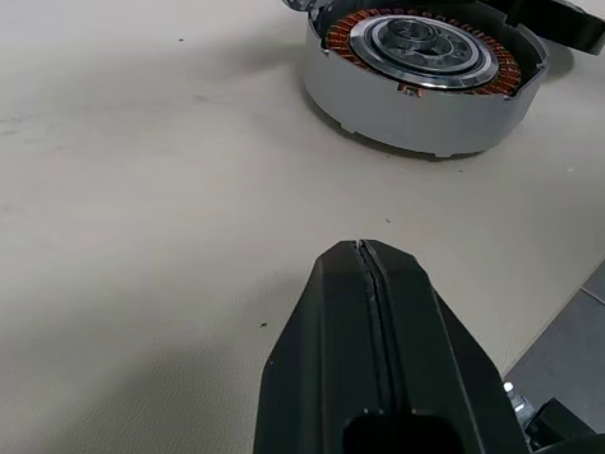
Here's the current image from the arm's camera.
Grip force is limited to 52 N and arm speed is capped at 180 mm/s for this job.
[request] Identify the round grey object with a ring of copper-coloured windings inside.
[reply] It looks like an electric motor in a grey housing.
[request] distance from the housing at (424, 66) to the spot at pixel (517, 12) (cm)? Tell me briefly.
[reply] Roughly 7.7 cm in a straight line.
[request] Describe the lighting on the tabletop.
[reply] The tabletop is lit by soft, diffuse light with faint, blurry shadows.
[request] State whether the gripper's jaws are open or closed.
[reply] The gripper's jaws are closed, with only a thin seam between them.
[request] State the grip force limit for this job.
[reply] The grip force limit is 52 N.
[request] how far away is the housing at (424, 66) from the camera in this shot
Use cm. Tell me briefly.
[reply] About 18.2 cm from the camera.
